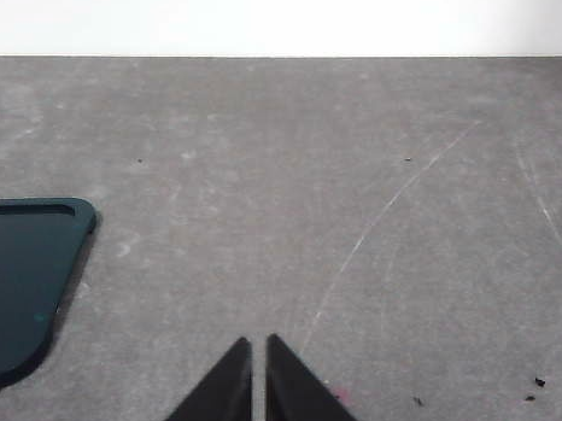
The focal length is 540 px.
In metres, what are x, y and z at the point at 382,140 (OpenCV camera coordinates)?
(0.090, -0.062, 0.491)

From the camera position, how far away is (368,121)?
52.7 centimetres

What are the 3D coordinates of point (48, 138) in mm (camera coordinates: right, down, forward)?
(-204, -64, 472)

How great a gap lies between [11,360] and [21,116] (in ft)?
1.064

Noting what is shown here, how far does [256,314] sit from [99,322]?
84 millimetres

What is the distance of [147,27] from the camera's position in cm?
64.8

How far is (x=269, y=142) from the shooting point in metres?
0.479

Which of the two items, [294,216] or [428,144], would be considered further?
[428,144]

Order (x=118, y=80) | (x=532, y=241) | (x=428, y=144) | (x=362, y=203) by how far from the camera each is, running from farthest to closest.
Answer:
(x=118, y=80) → (x=428, y=144) → (x=362, y=203) → (x=532, y=241)

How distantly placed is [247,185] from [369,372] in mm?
192

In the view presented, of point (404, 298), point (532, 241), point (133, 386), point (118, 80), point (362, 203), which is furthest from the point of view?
point (118, 80)

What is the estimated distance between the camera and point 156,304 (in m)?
0.300

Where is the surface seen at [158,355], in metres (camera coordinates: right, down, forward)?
(-0.061, 0.073, 0.269)

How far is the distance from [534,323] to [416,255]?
0.077 metres

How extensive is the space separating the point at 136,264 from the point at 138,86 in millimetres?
314

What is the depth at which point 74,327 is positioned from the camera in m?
0.282

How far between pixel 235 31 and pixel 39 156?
1.011 ft

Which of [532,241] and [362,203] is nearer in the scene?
[532,241]

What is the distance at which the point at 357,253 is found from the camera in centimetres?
34.7

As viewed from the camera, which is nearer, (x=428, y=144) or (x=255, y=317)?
(x=255, y=317)

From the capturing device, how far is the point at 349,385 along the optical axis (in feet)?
0.847

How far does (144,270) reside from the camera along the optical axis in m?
0.324

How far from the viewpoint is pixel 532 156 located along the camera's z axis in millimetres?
471
